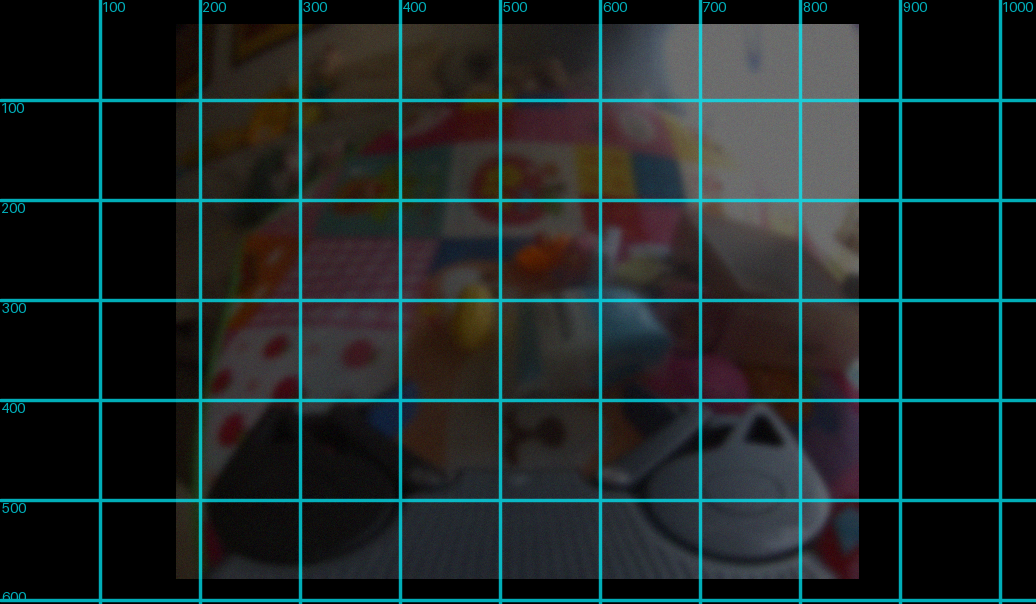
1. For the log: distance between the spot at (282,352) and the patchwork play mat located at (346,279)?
Best guess: 12.7 centimeters.
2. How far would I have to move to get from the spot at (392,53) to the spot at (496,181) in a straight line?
Straight line: 107.4 centimeters.
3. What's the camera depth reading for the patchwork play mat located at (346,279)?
32.2 centimeters, roughly.
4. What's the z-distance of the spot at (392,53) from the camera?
It's about 92.4 centimeters away.
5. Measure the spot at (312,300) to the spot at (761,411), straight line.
approx 36.2 centimeters
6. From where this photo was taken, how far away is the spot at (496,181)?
Roughly 46.5 centimeters.
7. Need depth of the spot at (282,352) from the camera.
About 21.5 centimeters.
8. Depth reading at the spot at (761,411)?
Its depth is about 7.4 centimeters.
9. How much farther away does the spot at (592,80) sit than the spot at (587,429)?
Around 54.2 centimeters deeper.
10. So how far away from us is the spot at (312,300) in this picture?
Roughly 28.4 centimeters from the viewpoint.
